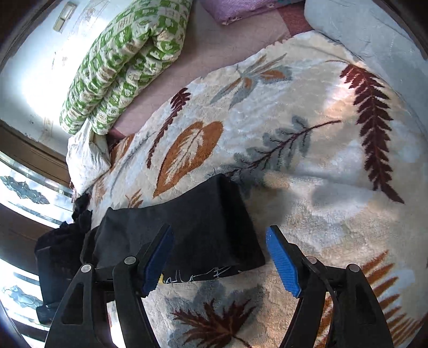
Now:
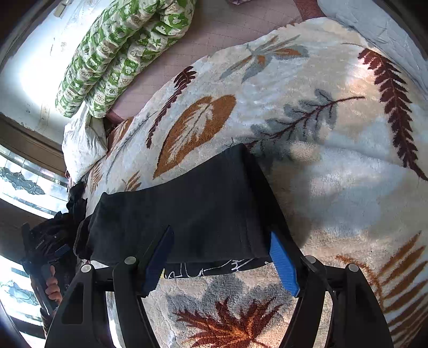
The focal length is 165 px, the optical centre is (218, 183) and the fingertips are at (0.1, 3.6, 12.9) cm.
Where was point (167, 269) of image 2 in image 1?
[165, 275]
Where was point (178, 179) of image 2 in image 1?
[174, 200]
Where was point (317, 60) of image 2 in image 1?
[299, 82]
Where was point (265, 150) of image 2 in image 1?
[243, 178]
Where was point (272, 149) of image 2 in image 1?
[248, 178]
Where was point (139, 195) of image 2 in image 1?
[141, 212]
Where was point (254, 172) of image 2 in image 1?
[233, 197]
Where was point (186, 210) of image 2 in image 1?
[179, 228]
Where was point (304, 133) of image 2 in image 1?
[278, 162]
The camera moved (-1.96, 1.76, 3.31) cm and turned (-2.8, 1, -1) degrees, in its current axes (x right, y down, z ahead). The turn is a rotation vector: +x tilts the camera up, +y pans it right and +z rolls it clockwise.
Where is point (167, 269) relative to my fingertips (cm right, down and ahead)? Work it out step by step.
Match in image 1: (165, 275)
Lens distortion: too large to triangulate
Estimated depth ≈ 16.1 cm
Right of the camera ≈ -5.7 cm
Down from the camera ≈ 9.7 cm
Offset = (right, down, depth) - fingertips = (-5.7, 9.7, 16.1) - (0.1, 3.6, 12.9) = (-5.8, 6.1, 3.2) cm
Between the fingers? no
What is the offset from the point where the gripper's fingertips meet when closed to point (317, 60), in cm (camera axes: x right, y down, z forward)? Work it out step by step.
Match in image 1: (299, 82)
Lens distortion: too large to triangulate
Estimated depth ≈ 14.8 cm
Right of the camera ≈ 13.8 cm
Down from the camera ≈ -17.2 cm
Offset = (right, down, depth) - fingertips = (13.8, -17.2, 14.8) - (0.1, 3.6, 12.9) = (13.7, -20.8, 1.9) cm
Between the fingers? no
